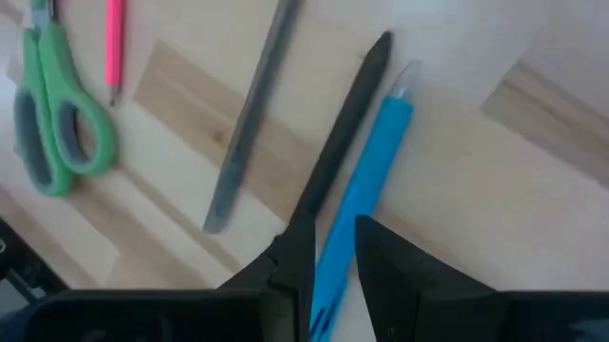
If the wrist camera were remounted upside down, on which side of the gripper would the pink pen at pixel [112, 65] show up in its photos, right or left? right
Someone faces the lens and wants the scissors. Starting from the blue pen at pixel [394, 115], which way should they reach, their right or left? right
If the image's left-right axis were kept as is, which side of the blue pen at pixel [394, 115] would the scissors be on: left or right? left
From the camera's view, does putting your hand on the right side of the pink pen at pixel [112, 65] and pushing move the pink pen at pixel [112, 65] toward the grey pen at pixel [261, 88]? no
